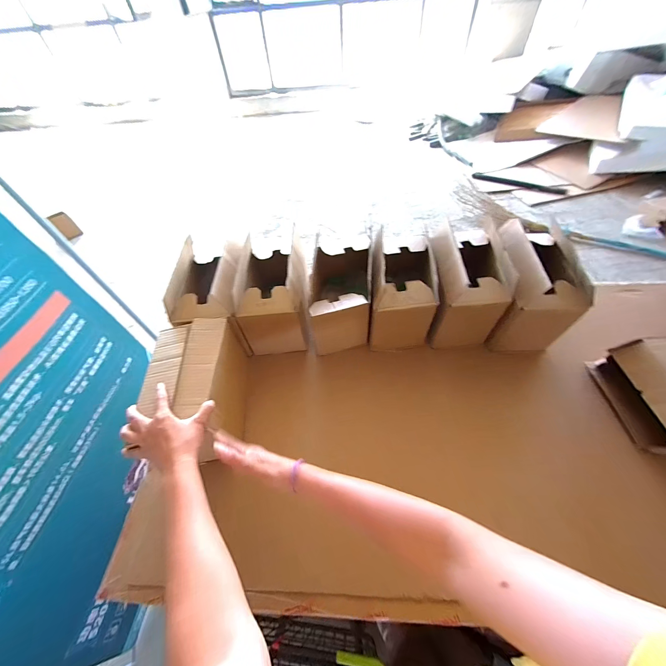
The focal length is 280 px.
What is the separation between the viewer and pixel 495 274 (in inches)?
25.24

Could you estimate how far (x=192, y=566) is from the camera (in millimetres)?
292

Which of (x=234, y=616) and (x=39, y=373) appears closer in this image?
(x=234, y=616)

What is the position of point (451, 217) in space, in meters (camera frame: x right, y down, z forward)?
(0.916, -0.895, 2.165)

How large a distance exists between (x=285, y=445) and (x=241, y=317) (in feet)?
1.163

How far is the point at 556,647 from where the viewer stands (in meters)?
0.189

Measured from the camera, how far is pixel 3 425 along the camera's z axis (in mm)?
549

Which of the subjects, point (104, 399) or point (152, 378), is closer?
point (152, 378)

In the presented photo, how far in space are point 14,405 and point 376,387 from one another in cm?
78.0

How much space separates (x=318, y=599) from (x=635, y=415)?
666 millimetres

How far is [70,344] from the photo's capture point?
0.661m

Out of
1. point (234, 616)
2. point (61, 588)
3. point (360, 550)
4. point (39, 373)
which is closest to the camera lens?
point (234, 616)

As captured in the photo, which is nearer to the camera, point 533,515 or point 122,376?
point 533,515

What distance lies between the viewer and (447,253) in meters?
0.589

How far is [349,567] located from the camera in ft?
1.513

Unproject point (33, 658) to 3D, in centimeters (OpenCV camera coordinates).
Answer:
(-67.9, 73.8, 63.6)

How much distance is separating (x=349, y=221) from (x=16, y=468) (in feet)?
7.627

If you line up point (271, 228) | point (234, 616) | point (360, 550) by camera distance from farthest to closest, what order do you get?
point (271, 228) → point (360, 550) → point (234, 616)

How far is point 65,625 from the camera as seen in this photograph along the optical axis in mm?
699

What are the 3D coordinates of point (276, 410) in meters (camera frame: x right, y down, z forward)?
(-0.146, 0.200, 0.728)

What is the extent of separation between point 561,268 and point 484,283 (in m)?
0.198

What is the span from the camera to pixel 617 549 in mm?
583

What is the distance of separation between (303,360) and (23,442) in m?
0.605
